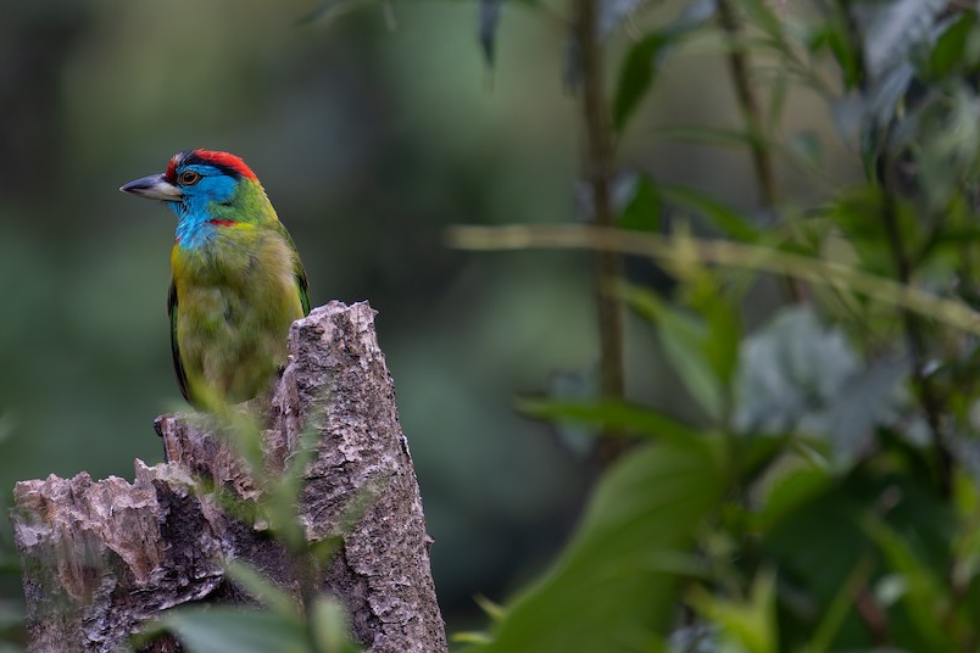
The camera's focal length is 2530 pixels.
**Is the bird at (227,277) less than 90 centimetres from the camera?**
no

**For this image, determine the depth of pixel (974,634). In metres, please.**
0.505 metres

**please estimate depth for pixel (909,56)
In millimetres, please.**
564 millimetres

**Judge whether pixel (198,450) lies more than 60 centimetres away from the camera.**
yes

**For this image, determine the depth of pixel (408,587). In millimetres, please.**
826 millimetres

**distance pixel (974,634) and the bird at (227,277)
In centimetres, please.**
84.8 centimetres

